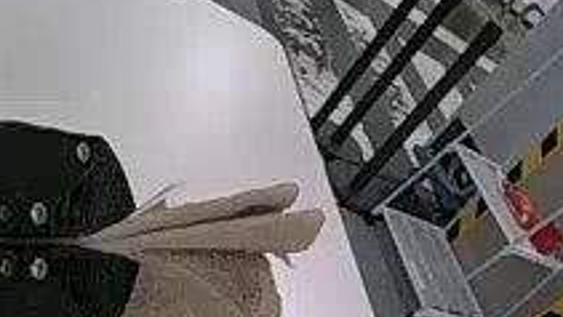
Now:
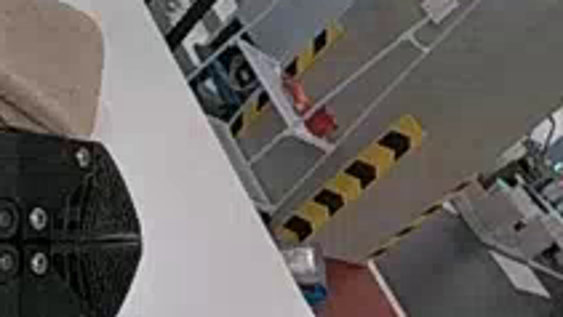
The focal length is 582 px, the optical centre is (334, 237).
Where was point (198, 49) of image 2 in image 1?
[417, 150]
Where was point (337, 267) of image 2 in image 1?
out of view
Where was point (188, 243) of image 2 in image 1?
out of view
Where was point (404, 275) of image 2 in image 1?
out of view
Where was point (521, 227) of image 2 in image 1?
out of view
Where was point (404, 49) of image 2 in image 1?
out of view
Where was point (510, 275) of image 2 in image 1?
out of view
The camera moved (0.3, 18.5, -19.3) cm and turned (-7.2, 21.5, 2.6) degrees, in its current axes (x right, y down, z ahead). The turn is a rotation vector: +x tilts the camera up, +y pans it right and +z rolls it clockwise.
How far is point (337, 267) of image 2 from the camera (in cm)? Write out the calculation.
Same point in image 1: out of view, so can't triangulate
Depth ≈ 300.7 cm
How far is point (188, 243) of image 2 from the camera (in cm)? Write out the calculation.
Same point in image 1: out of view, so can't triangulate
Depth ≈ 51.9 cm
